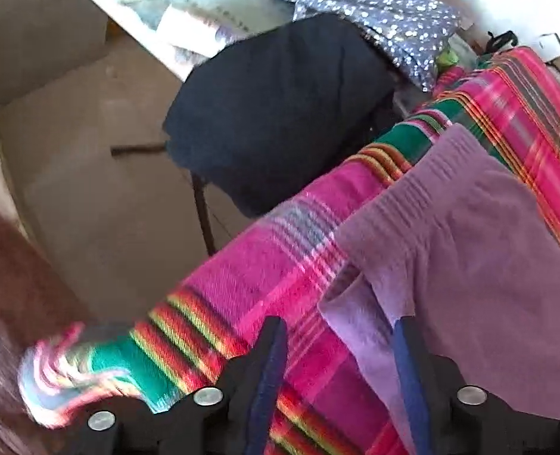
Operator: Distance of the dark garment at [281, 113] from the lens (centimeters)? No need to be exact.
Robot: 32 centimeters
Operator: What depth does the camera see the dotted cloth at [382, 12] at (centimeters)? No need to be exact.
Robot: 39 centimeters
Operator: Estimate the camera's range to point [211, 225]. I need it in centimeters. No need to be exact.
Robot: 87 centimeters
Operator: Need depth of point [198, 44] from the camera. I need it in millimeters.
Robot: 318 millimeters
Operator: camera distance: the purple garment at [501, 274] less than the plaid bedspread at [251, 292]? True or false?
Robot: false
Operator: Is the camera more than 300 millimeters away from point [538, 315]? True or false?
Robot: false
